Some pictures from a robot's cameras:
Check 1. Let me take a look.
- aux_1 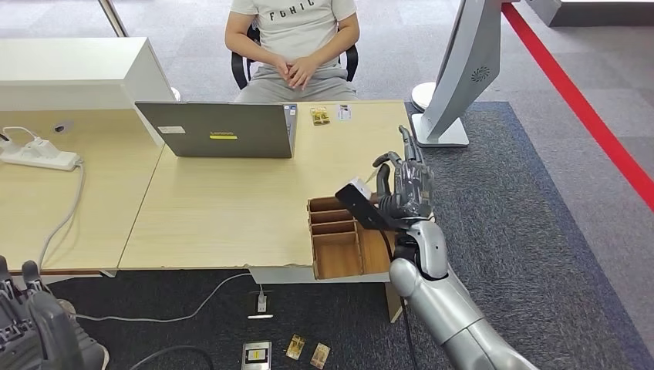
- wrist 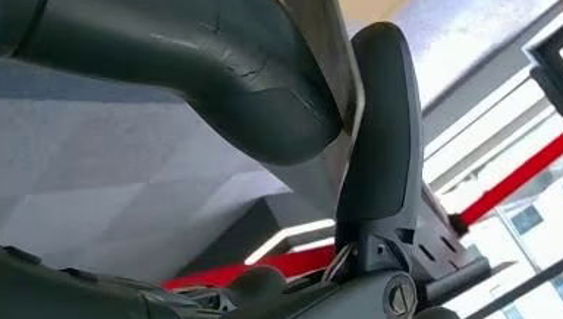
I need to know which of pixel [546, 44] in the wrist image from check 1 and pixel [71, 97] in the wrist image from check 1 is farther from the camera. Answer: pixel [546, 44] in the wrist image from check 1
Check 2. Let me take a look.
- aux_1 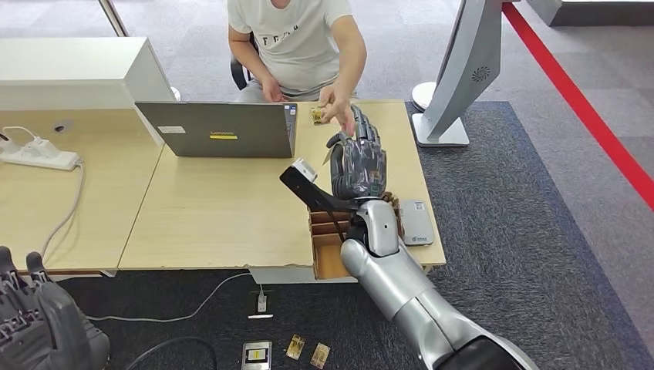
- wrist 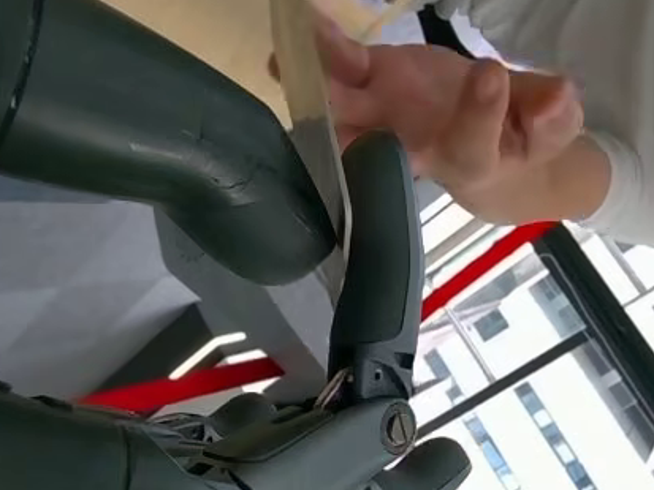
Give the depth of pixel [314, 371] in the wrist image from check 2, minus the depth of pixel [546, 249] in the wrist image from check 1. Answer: -2.38m
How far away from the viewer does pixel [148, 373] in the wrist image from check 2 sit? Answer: 3.44m
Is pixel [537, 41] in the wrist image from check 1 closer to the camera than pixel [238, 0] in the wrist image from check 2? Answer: no
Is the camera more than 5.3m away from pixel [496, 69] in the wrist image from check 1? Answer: no
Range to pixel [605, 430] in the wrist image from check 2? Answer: 3.52m
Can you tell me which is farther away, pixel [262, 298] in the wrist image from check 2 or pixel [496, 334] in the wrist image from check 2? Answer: pixel [496, 334] in the wrist image from check 2
